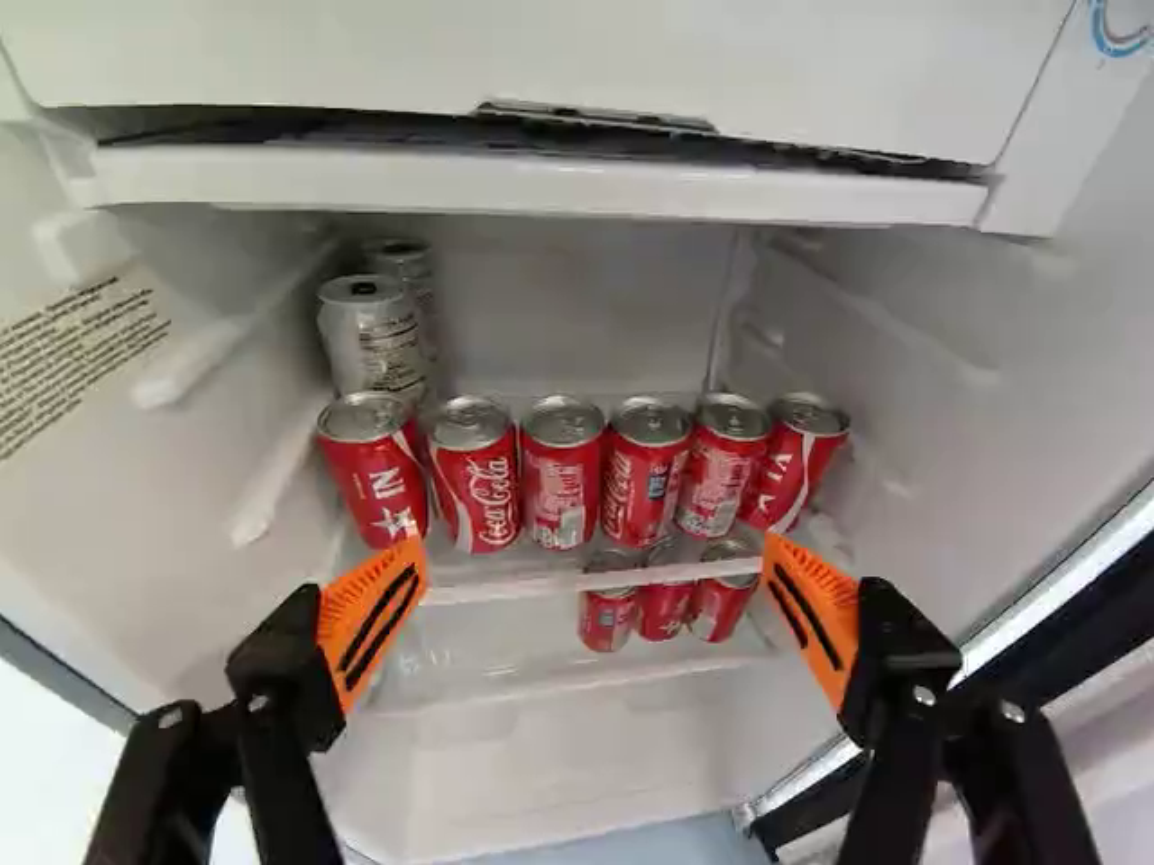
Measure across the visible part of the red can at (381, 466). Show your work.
Actual size ≈ 5.0 cm
Opposite edges: (337, 481), (415, 455)
Size in the image = √((415 − 337)² + (481 − 455)²) = 82 px
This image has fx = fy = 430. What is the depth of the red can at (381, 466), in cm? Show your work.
Distance = focal length × actual size / size in the image = 430 × 5.0 / 82 = 26.2 cm
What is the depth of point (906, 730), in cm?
9.8
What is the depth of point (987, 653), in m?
0.25
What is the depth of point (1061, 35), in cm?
14.0
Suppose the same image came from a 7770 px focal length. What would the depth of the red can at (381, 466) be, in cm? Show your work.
Distance = focal length × actual size / size in the image = 7770 × 5.0 / 82 = 473.8 cm
